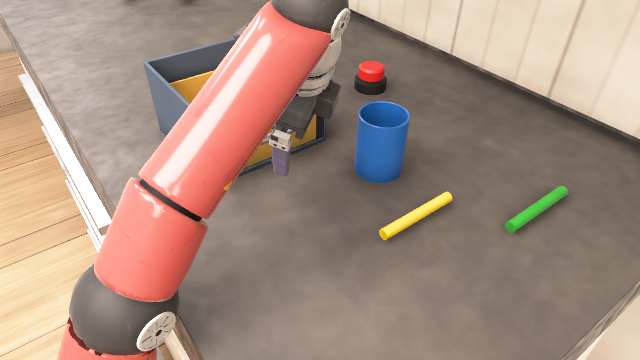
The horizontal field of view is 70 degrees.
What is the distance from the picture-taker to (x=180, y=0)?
134.2 cm

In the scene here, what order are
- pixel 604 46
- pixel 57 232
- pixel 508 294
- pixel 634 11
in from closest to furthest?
pixel 508 294 → pixel 634 11 → pixel 604 46 → pixel 57 232

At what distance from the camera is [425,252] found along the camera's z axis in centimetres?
60.3

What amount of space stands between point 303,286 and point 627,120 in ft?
2.062

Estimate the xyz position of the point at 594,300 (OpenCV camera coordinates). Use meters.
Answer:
(0.327, 0.143, 0.547)

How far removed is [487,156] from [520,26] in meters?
0.289

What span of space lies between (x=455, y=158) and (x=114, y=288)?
0.555 meters

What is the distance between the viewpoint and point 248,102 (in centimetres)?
41.4

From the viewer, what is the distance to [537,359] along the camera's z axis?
48.8cm

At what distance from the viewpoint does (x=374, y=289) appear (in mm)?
556

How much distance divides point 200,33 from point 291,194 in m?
0.661

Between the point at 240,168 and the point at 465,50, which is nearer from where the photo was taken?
the point at 240,168

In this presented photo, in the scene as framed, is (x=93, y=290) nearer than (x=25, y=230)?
Yes

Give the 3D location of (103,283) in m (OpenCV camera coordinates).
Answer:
(-0.194, 0.093, 0.413)

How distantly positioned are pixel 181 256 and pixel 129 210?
2.42 inches

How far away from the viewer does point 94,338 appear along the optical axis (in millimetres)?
413

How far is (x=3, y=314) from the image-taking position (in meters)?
1.558

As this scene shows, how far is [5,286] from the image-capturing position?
164.7cm

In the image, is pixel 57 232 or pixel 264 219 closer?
pixel 264 219

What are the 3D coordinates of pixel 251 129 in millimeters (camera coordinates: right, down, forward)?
(-63, -46, 422)

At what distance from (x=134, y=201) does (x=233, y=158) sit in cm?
9.3

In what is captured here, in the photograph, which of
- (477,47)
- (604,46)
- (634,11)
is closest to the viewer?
(634,11)

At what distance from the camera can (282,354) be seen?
49.0cm
